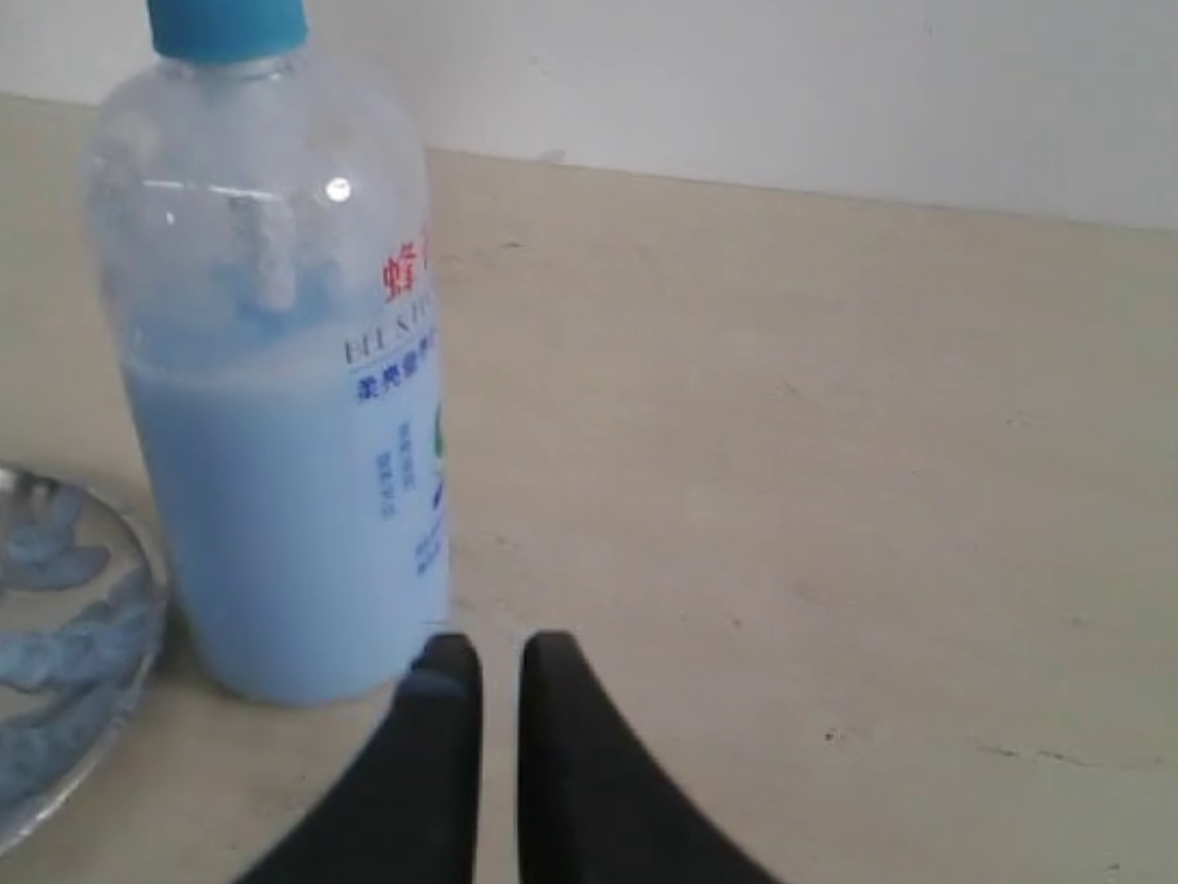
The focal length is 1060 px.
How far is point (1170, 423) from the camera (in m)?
0.42
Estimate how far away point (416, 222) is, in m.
0.26
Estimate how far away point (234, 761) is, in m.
0.31
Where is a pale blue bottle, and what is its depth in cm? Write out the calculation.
Location: (256, 185)
Edges: (117, 335), (436, 310)
Apparent size = sqrt((436 - 117)^2 + (335 - 310)^2) = 320 px
Actual size: about 7.9 cm
Distance = focal length * actual size / apparent size = 1060 * 7.9 / 320 = 26.2 cm
